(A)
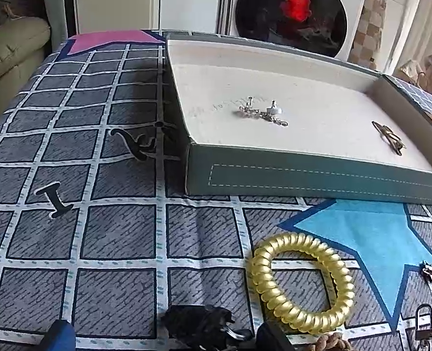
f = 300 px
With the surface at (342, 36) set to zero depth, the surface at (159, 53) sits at -33.8 inches.
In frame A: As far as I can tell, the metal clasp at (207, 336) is 4.2 inches from the camera.
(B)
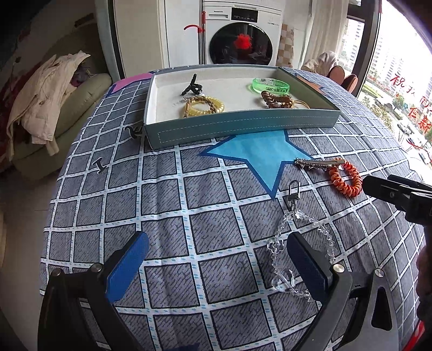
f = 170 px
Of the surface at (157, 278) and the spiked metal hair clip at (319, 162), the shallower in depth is the surface at (157, 278).
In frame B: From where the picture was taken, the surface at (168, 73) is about 10.8 inches away.
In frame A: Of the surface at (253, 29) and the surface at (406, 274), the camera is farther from the surface at (253, 29).
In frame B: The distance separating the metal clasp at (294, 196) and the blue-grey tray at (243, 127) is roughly 4.0 inches.
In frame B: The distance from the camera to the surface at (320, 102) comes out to 9.3 inches.
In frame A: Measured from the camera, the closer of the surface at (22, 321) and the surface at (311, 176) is the surface at (22, 321).
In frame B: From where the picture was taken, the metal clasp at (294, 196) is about 5.5 inches away.
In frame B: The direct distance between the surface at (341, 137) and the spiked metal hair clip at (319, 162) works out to 4.4 inches.
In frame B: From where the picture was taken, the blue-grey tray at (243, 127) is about 7.4 inches away.
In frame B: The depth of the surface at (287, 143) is 7.6 inches.
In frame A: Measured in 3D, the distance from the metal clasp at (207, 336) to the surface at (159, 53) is 13.1 inches.
